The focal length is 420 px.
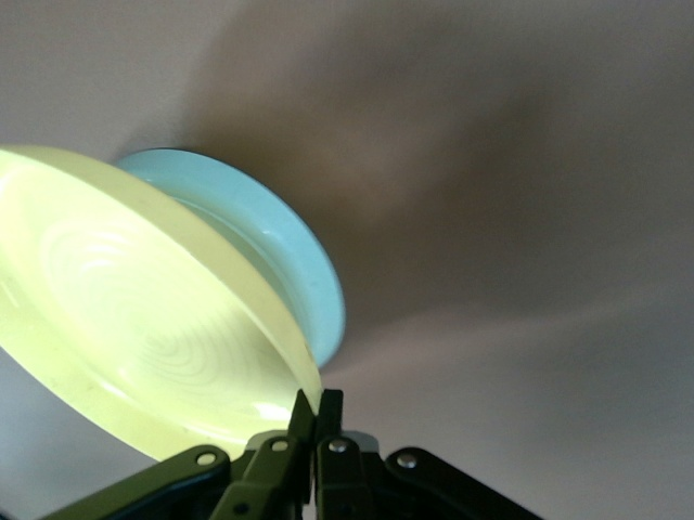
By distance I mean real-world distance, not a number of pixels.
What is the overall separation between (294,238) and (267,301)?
0.089 m

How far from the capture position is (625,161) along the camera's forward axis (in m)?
0.157

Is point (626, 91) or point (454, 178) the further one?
point (454, 178)

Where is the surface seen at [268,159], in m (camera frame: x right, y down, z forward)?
(-0.040, -0.050, 0.207)

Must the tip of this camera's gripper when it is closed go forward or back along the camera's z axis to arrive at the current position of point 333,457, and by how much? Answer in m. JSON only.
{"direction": "back", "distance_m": 0.052}

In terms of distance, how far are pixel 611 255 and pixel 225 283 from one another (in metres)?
0.159

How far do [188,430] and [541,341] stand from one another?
18.6cm

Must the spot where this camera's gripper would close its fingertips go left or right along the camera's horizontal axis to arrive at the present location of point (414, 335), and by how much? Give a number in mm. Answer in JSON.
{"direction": "right", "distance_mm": 48}

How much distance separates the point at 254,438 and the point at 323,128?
5.13 inches

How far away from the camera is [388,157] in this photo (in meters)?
0.187

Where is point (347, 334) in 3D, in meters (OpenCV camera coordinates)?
(-0.001, 0.045, 0.259)

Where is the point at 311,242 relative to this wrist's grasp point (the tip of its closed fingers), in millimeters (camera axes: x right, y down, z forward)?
(-9, -70, 53)

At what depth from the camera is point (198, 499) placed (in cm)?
10.3

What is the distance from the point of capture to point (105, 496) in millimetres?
95

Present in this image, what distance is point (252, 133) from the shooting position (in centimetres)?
20.2

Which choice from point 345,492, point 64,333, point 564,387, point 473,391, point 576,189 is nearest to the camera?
point 345,492

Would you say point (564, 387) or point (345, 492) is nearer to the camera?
point (345, 492)

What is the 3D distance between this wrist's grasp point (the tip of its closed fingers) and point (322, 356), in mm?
98

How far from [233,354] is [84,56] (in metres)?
0.169

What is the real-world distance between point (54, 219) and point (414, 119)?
0.470 ft

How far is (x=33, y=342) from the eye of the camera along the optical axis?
7.51 inches

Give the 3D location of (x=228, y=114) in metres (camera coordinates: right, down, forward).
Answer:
(-0.058, -0.071, 0.200)

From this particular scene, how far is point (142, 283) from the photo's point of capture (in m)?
0.162

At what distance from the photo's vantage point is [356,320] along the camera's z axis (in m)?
0.250

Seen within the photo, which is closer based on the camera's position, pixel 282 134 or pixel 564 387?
pixel 282 134

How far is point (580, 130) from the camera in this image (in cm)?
15.6

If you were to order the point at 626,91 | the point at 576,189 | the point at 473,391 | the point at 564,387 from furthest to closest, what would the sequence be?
the point at 473,391, the point at 564,387, the point at 576,189, the point at 626,91
